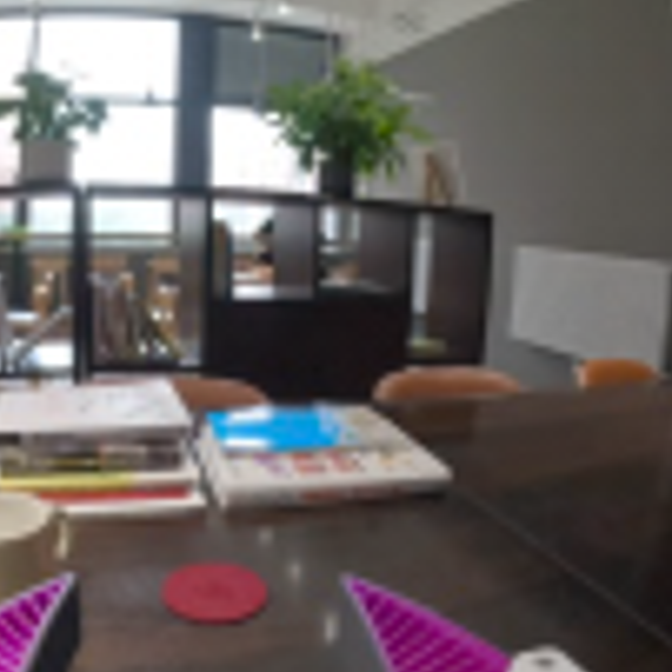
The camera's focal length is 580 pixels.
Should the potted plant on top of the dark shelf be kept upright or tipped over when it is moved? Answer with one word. Upright
Find out if pixel (149, 535) is farther than 90 centimeters from the camera no
Camera distance of pixel (355, 429)? No need to be exact. Looks like 81 centimeters.
Report the point-to-point distance between pixel (355, 429) and the dark wooden table located at (588, 548). No need to be exact. It's about 37 centimeters.
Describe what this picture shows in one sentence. A dark table holds books, a red disc and a pale cup-like object, with purple-patterned gripper fingers in front and a dark shelf with potted plants by the windows behind.
